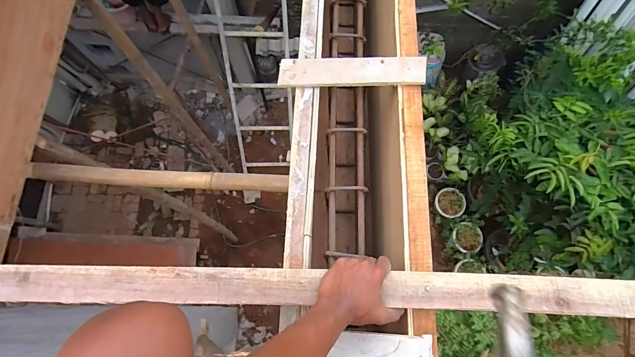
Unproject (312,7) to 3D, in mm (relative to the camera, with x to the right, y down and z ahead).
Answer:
(-10, -412, 809)

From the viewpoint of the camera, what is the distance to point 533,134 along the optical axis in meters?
1.90

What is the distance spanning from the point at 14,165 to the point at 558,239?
278.7 cm

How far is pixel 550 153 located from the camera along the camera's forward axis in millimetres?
1797

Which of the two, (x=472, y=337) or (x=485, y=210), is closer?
(x=472, y=337)

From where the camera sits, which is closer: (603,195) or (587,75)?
(603,195)

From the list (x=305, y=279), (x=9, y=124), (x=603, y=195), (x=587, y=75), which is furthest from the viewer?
(x=587, y=75)

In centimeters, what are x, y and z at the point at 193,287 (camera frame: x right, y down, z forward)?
(-20.3, 17.9, 56.6)

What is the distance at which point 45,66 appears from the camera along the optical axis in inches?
43.94

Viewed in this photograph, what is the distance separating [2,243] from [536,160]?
2.23m

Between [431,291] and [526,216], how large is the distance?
6.623 feet

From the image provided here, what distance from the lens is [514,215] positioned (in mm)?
2136

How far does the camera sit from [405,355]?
0.55 m

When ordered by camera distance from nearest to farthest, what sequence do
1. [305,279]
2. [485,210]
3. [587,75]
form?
1. [305,279]
2. [587,75]
3. [485,210]

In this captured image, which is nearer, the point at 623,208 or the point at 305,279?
the point at 305,279

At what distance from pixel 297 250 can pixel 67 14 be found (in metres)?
1.21

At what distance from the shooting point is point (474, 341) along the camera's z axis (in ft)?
5.68

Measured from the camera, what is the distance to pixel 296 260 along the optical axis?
0.64 meters

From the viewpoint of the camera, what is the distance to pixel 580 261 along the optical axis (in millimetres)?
2013

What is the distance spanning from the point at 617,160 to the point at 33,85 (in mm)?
2570

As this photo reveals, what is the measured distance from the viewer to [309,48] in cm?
77.4

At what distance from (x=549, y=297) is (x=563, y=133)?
1.78 metres

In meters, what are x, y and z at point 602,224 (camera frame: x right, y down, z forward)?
(1.566, 0.250, 1.766)
